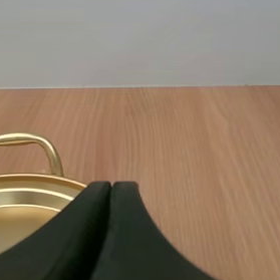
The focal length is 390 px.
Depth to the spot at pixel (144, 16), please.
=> 445 millimetres.
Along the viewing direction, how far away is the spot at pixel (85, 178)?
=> 352 millimetres.
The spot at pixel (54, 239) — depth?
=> 84 millimetres.
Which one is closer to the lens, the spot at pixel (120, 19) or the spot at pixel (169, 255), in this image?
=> The spot at pixel (169, 255).
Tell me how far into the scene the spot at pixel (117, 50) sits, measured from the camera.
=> 471 millimetres.
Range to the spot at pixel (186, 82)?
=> 494 millimetres.
